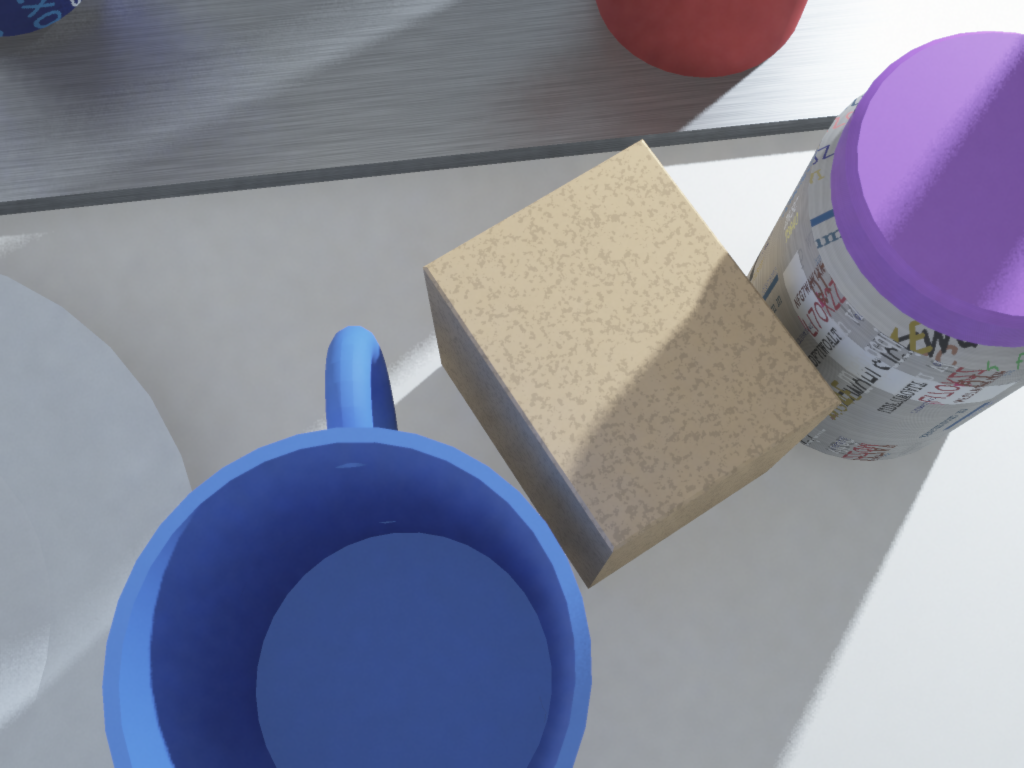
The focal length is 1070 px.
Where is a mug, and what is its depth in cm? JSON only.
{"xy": [350, 608], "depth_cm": 30.8}
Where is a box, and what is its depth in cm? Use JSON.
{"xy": [620, 360], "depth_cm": 25.2}
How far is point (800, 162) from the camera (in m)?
0.354
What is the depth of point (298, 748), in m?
0.296
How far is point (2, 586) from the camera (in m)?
0.309
